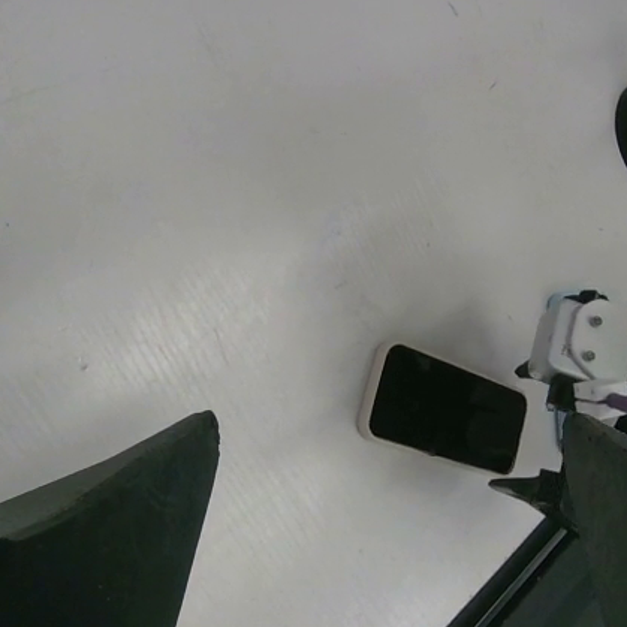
Distance from the fingertips to the phone: 29.0 centimetres.
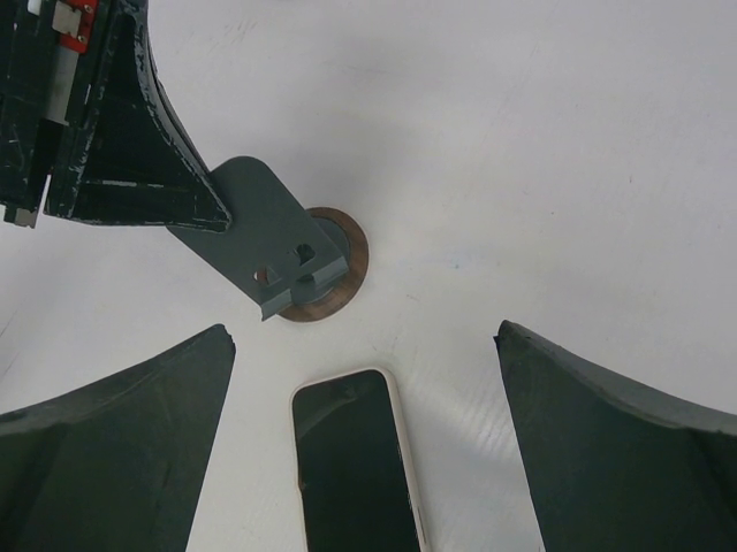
Distance from the fingertips to the phone: 15.9 centimetres.
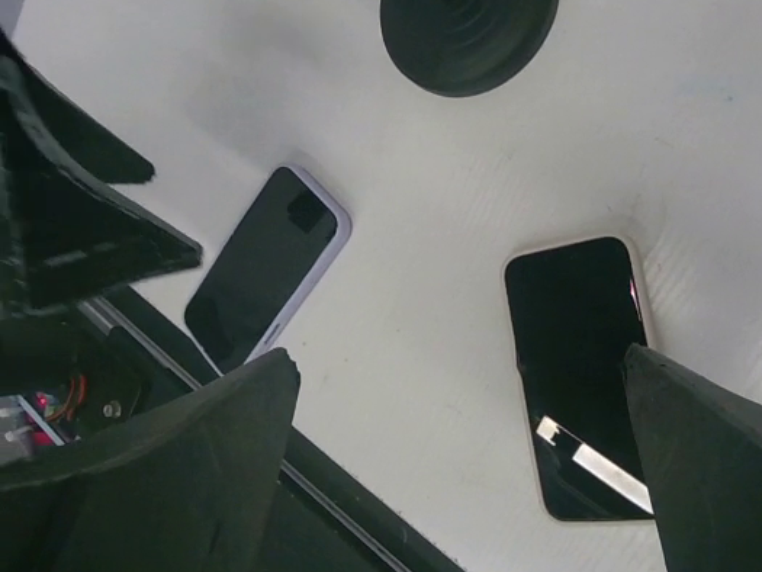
Distance from the fingertips to the phone stand located at (469, 3): 25.0 centimetres.
